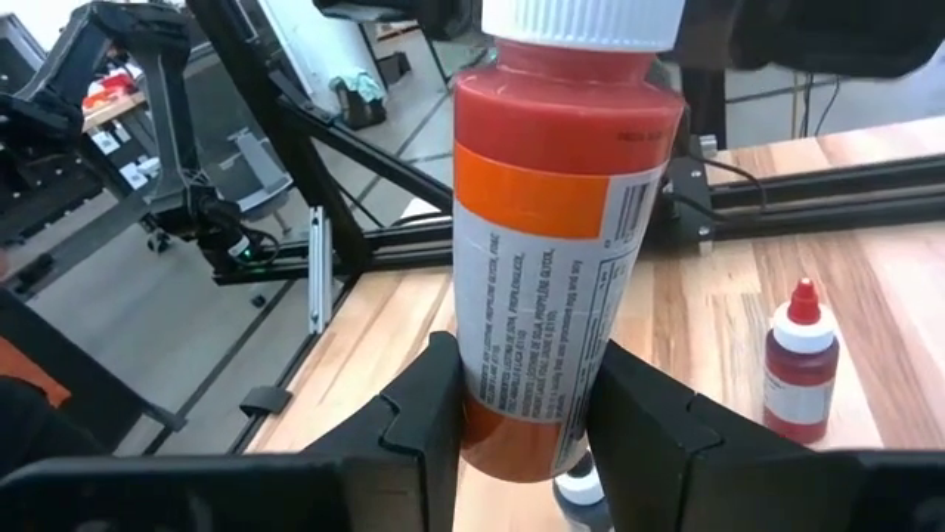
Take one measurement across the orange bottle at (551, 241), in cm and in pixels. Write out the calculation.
Real size ~ 2.9 cm
Edge pixels: (454, 241), (641, 241)
Size in the image = 641 - 454 = 187 px
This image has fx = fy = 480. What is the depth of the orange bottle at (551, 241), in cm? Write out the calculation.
Depth = focal length * real size / size in the image = 480 * 2.9 / 187 = 7.4 cm
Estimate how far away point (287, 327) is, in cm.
218.4
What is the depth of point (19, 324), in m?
1.52
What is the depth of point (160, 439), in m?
1.83
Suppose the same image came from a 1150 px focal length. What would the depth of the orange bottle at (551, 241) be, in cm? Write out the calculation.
Depth = focal length * real size / size in the image = 1150 * 2.9 / 187 = 17.8 cm
